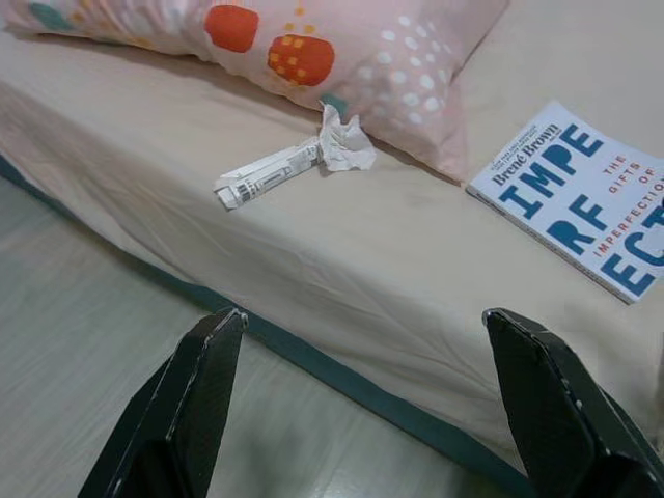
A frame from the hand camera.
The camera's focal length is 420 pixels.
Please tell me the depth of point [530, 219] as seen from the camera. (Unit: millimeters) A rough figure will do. 454
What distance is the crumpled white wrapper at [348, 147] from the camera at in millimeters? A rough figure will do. 490
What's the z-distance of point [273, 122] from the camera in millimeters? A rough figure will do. 515
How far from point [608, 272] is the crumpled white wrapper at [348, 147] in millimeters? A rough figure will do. 304
